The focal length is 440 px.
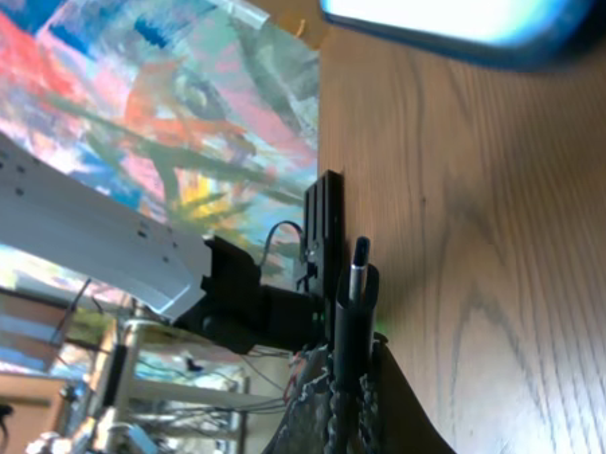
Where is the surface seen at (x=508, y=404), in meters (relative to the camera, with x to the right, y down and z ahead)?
(0.134, 0.116, 0.273)

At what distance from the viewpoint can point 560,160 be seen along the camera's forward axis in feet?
0.958

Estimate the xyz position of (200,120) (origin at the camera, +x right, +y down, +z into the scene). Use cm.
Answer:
(-23.2, -24.6, 102.5)

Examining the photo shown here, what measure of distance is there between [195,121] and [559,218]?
0.887 meters

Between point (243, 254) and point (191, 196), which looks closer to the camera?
point (243, 254)

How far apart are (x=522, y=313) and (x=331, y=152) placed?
393mm

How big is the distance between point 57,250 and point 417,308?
0.941ft

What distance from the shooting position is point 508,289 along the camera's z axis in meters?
0.299

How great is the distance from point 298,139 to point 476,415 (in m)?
0.848

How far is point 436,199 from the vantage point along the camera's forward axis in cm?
39.7

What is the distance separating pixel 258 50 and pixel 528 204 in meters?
0.692

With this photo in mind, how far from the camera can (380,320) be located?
0.414 m

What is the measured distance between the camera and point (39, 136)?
108.6 centimetres

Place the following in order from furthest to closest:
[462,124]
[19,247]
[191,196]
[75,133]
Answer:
1. [191,196]
2. [75,133]
3. [462,124]
4. [19,247]

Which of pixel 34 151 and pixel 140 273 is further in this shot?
pixel 34 151

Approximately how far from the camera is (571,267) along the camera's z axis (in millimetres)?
262

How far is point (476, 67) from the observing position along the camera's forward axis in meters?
0.402

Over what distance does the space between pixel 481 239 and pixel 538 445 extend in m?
0.149

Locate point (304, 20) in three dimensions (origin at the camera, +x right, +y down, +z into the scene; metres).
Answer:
(0.004, -0.372, 0.785)

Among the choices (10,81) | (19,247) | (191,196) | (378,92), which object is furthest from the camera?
(191,196)

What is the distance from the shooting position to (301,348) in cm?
45.1

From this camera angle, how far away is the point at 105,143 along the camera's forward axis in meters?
1.101
